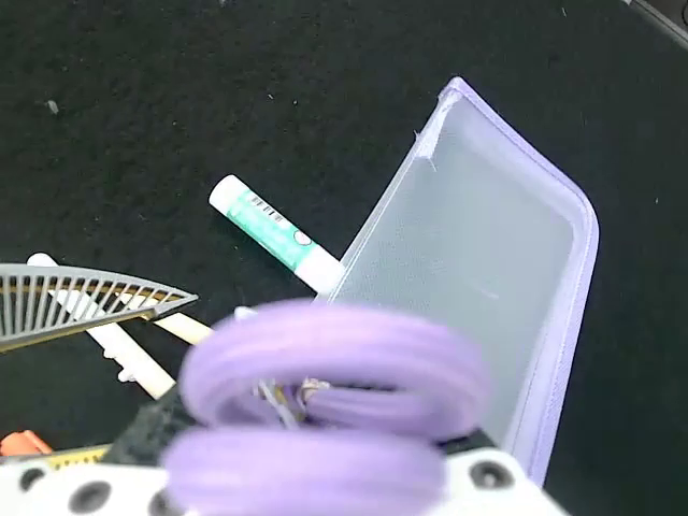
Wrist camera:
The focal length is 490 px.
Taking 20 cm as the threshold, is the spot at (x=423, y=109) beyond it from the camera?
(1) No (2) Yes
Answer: 2
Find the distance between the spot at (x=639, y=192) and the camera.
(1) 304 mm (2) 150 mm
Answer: 1
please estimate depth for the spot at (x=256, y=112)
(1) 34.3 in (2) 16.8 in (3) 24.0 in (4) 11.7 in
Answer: 4
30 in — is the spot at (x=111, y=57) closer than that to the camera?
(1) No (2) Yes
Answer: 2
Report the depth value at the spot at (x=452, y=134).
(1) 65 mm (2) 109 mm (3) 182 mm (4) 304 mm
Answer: 4
